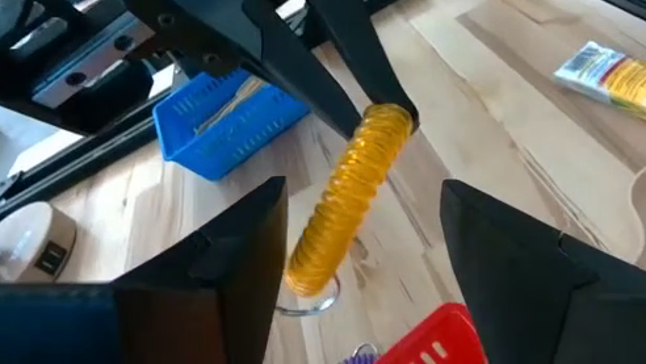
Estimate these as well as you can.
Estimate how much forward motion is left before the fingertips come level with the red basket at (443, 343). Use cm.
Close to 4.8 centimeters.
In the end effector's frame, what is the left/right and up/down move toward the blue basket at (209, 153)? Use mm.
Move 119 millimeters to the left and 97 millimeters down.
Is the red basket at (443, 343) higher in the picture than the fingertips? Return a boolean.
False.
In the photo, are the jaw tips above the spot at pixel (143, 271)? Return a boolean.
True.
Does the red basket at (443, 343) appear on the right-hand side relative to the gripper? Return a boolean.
True
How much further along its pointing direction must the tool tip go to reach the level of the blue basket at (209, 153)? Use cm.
Roughly 26.4 centimeters.
